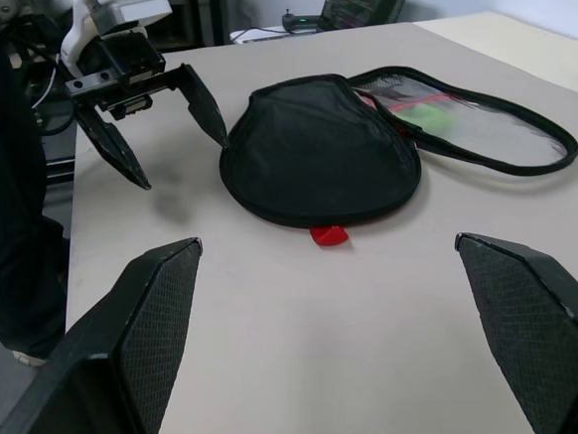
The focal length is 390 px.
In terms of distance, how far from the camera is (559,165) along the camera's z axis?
12.91 inches

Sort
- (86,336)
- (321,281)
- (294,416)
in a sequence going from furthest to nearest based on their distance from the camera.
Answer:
1. (321,281)
2. (294,416)
3. (86,336)

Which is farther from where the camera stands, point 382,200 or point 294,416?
point 382,200

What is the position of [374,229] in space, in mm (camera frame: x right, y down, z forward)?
(64, 10, 292)

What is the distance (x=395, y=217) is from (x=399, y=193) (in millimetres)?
21

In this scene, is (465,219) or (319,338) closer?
(319,338)

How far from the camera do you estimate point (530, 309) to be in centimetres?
7.2

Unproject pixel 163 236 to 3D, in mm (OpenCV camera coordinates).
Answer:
(-93, 15, 289)

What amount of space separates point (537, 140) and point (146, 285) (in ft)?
1.39

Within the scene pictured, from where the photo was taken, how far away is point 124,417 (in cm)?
6.3

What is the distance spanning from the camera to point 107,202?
0.32 m

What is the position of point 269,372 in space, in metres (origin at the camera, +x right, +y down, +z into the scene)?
(-0.010, 0.082, 0.205)

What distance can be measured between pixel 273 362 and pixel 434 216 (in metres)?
0.17

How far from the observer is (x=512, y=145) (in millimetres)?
376

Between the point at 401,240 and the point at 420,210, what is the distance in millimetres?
41

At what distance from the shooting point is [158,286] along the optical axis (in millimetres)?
74

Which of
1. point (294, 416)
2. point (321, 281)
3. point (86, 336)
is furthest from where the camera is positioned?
point (321, 281)

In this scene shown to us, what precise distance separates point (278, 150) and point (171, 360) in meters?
0.30

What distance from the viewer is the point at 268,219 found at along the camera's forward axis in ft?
0.98

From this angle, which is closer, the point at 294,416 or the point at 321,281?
the point at 294,416

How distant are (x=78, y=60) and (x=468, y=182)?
1.077 feet

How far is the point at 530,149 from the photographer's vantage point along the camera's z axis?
1.216ft

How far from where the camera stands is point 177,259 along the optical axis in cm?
8.6
